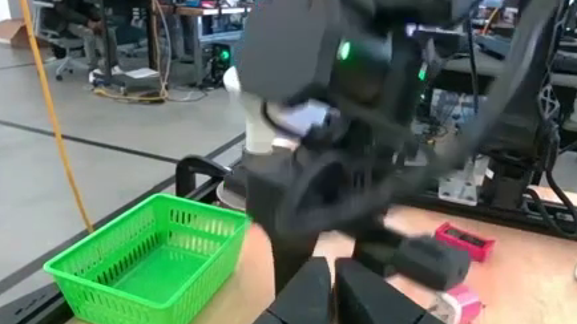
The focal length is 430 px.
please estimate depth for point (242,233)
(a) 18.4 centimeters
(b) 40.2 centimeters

b

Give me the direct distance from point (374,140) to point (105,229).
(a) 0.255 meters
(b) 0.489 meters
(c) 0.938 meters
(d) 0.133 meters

a

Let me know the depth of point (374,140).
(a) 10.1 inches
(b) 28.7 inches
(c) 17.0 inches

a

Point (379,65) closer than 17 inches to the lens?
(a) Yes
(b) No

a

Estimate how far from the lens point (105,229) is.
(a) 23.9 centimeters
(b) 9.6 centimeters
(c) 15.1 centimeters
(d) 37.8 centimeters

d

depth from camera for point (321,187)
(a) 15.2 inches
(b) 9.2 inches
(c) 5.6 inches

b

